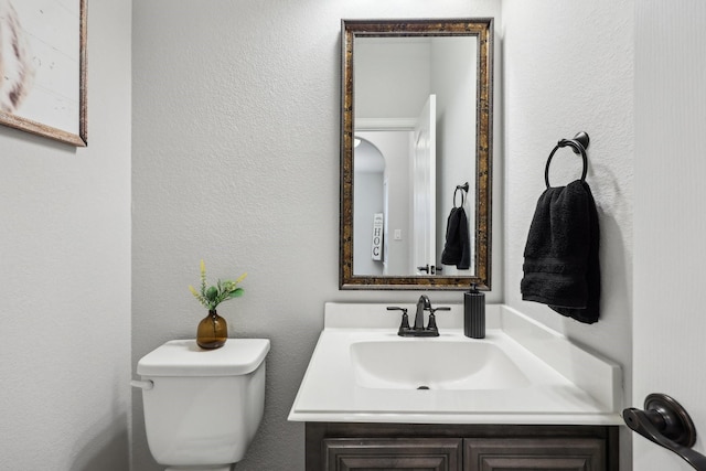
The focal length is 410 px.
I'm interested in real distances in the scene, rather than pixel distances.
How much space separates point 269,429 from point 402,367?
0.63 metres

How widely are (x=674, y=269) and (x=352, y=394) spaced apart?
2.26ft

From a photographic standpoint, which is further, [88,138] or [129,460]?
[129,460]

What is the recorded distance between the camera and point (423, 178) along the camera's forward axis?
5.11 ft

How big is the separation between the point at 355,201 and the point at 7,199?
1.05m

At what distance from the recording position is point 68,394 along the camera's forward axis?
4.18 feet

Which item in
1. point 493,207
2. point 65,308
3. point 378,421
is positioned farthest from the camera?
point 493,207

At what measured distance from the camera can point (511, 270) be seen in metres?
1.50

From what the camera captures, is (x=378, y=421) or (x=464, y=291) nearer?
(x=378, y=421)

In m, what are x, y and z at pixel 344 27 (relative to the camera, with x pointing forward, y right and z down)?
(1.58, -0.03, -0.81)

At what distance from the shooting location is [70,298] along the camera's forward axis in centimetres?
128

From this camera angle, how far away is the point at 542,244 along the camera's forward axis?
1.04 meters

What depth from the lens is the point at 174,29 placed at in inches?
63.7

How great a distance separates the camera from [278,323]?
162 cm

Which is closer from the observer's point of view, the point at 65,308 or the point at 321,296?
the point at 65,308

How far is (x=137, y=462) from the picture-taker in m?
1.65

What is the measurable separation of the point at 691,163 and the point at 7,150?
1435mm

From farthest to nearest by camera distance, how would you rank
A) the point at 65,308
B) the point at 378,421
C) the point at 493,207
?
the point at 493,207 → the point at 65,308 → the point at 378,421

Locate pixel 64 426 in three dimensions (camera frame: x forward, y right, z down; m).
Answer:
(1.25, -0.89, 0.59)

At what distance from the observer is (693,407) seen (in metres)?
0.46

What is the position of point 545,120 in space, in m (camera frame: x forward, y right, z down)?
(1.21, 0.57, -0.34)

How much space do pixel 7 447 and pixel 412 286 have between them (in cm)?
130

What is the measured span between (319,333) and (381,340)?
0.99ft
